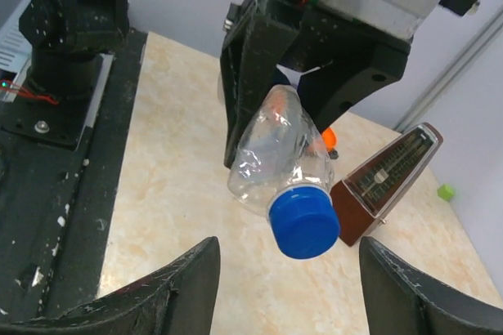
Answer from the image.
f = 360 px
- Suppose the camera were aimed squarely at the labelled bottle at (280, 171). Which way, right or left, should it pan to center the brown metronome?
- right
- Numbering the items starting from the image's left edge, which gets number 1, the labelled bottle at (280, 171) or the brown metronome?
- the labelled bottle
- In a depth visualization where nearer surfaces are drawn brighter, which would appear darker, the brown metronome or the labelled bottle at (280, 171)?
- the brown metronome
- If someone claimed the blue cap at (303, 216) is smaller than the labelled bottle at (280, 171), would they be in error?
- no
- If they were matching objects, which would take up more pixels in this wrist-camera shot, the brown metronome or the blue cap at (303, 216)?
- the blue cap
